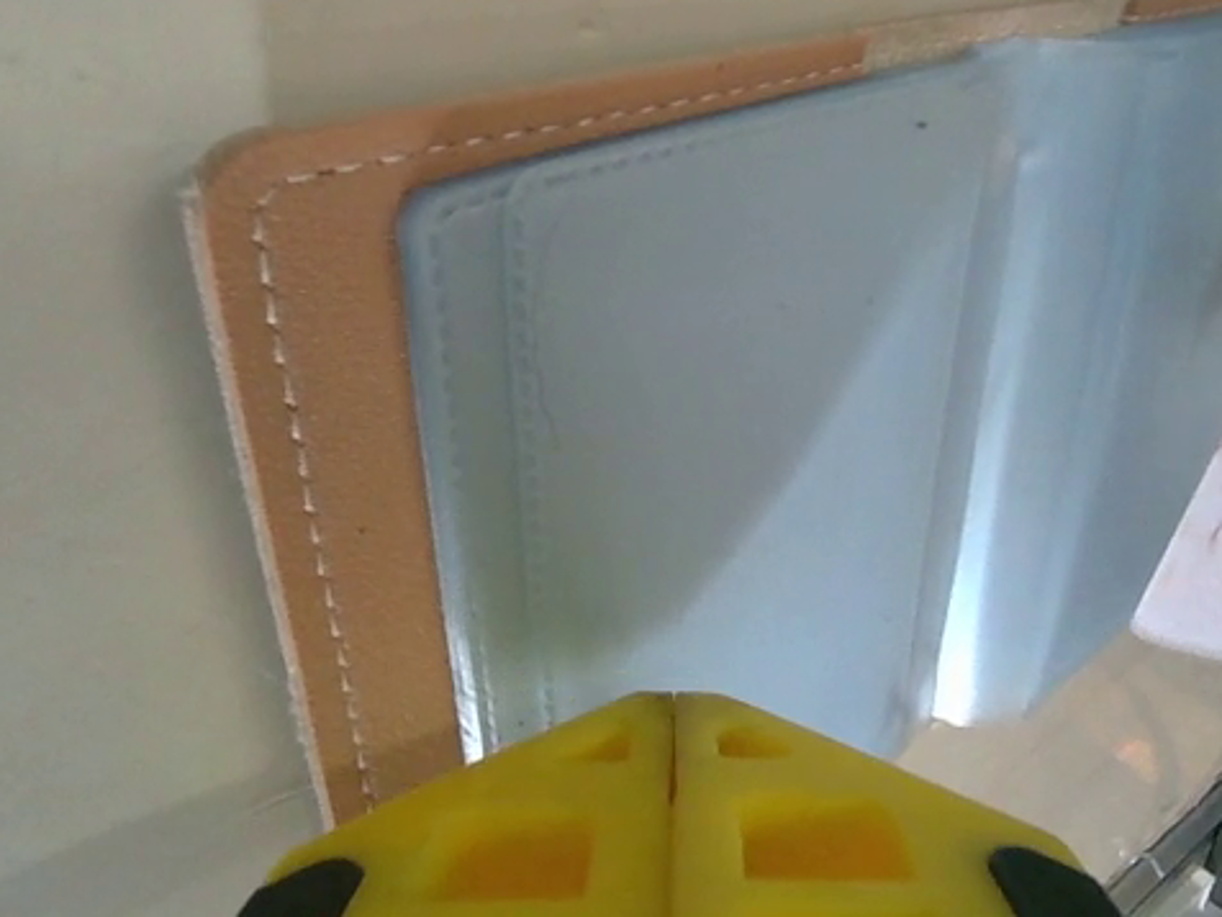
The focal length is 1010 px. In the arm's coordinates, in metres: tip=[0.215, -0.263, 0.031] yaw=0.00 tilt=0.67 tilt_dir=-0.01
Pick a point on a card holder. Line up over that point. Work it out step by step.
Card holder: pixel (709, 425)
Spot straight below the gripper: (618, 693)
Error right in the picture: about 0.011 m
Error up in the picture: about 0.027 m
Picture right, in the arm's axes = (cos(yaw), sin(yaw)) = (cos(0.00), sin(0.00)) = (1.000, 0.000)
Picture up, in the arm's axes = (-sin(yaw), cos(yaw)) = (0.000, 1.000)
Move = error right * picture right + error up * picture up = 0.011 * (1.000, 0.000) + 0.027 * (0.000, 1.000) = (0.011, 0.027) m
New position = tip + move = (0.215, -0.263) + (0.011, 0.027) = (0.226, -0.236) m
Distance to move = sqrt(0.011^2 + 0.027^2) = 0.029 m
Already lined up (within 0.02 m)? 0.029 >= 0.02, so no
